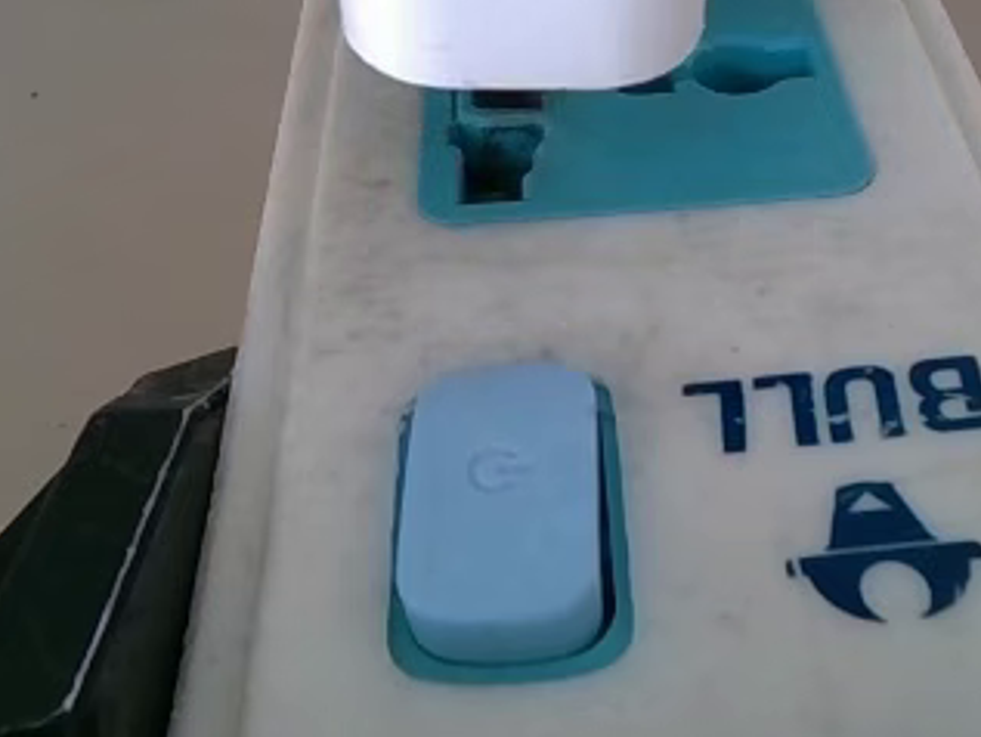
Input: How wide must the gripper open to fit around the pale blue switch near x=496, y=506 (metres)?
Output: 0.011 metres
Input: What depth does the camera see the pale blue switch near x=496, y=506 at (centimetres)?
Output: 6.8 centimetres
